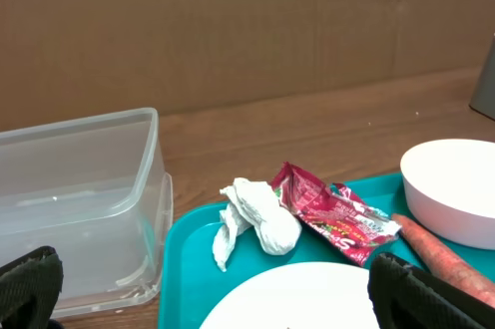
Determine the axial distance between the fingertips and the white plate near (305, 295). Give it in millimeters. 102
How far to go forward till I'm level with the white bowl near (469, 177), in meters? 0.204
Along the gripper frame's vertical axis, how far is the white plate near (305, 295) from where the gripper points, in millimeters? down 136
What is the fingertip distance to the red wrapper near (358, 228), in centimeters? 22.0
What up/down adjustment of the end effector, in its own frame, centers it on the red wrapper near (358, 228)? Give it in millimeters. down 109
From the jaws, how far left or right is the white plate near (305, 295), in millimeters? right 69
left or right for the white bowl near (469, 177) right
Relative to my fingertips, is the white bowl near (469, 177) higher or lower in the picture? higher
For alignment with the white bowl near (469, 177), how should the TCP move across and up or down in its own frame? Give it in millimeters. right 251 / down 93
